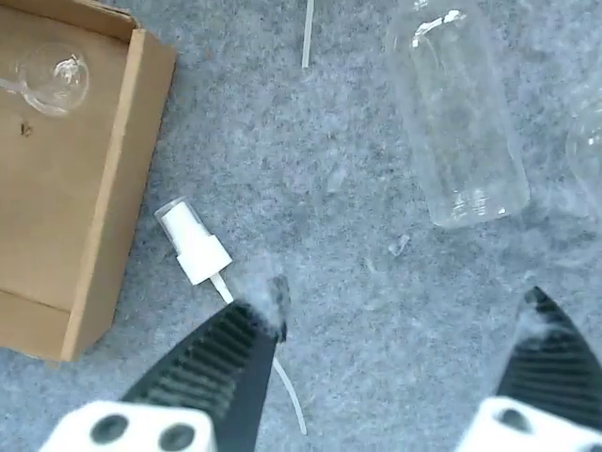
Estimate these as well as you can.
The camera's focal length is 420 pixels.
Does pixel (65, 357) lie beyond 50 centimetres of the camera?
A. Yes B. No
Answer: B
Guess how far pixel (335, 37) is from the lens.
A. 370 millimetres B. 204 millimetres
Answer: B
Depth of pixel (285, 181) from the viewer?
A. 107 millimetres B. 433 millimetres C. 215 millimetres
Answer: C
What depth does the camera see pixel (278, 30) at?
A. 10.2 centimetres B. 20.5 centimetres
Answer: B
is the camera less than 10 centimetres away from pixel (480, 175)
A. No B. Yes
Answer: A
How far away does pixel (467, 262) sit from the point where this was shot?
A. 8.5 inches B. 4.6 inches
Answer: A
